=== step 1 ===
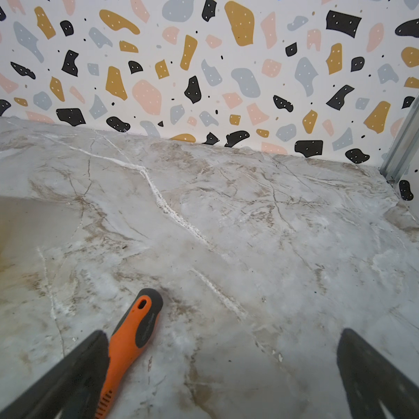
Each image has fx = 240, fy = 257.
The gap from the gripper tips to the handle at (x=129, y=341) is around 10.0 cm.
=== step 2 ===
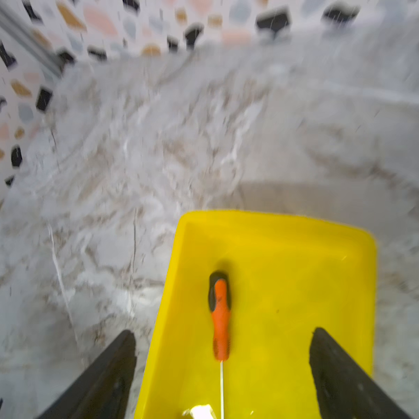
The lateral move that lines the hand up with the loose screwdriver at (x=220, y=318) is 0.1 cm left.
